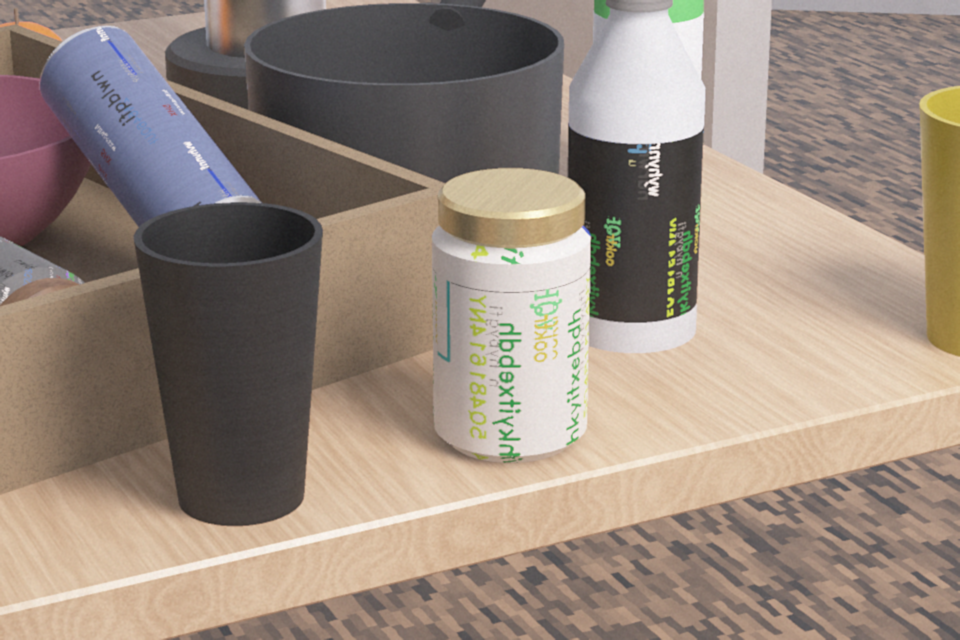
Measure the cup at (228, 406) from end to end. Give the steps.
Actual span ≈ 12.6 cm
Edge pixels: (228, 202), (228, 525)
Apparent span = 525 - 202 = 323 px
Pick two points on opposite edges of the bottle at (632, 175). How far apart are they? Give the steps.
Actual span ≈ 6.1 cm
Edge pixels: (567, 175), (701, 177)
Apparent span = √((701 - 567)² + (177 - 175)²) = 134 px
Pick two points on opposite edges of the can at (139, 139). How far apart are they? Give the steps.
Actual span ≈ 5.2 cm
Edge pixels: (98, 172), (183, 105)
Apparent span = √((183 - 98)² + (172 - 105)²) = 108 px
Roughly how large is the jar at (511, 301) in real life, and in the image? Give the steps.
Actual span ≈ 12.1 cm
Edge pixels: (511, 168), (511, 462)
Apparent span = 462 - 168 = 294 px
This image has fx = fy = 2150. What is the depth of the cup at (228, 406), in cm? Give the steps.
Distance = focal length · actual span / apparent span = 2150 · 12.6 / 323 = 83.9 cm
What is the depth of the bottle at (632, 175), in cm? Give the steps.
Distance = focal length · actual span / apparent span = 2150 · 6.1 / 134 = 97.9 cm
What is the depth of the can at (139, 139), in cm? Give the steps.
Distance = focal length · actual span / apparent span = 2150 · 5.2 / 108 = 103.5 cm
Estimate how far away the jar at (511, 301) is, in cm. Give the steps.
Distance = focal length · actual span / apparent span = 2150 · 12.1 / 294 = 88.5 cm
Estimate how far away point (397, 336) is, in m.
0.98
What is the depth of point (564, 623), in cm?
203.1
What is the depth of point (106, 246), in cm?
111.6
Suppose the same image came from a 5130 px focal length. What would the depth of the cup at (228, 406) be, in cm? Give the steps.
Distance = focal length · actual span / apparent span = 5130 · 12.6 / 323 = 200.1 cm
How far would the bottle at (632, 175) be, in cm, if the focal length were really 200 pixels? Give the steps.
Distance = focal length · actual span / apparent span = 200 · 6.1 / 134 = 9.1 cm
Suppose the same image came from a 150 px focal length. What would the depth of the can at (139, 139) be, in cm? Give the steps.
Distance = focal length · actual span / apparent span = 150 · 5.2 / 108 = 7.2 cm
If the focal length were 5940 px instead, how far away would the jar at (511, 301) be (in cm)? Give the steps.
Distance = focal length · actual span / apparent span = 5940 · 12.1 / 294 = 244.5 cm
